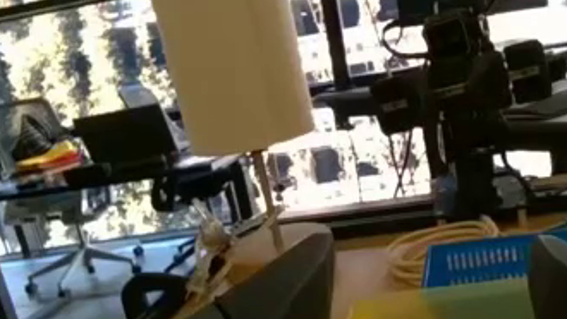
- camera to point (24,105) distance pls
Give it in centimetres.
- About 315.1 cm.
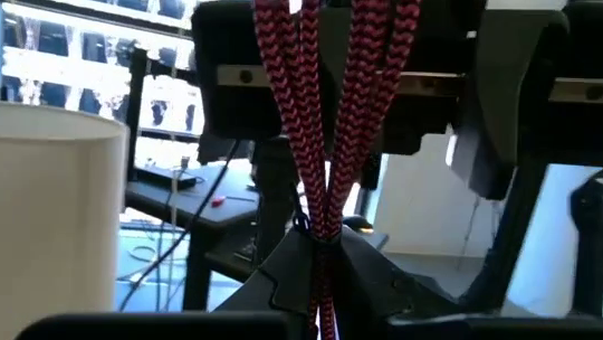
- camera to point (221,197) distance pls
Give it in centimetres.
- About 106.4 cm.
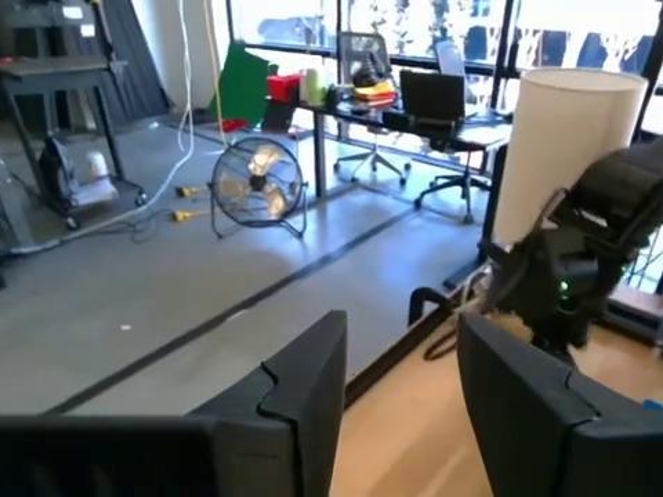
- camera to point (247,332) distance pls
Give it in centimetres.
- About 207.0 cm.
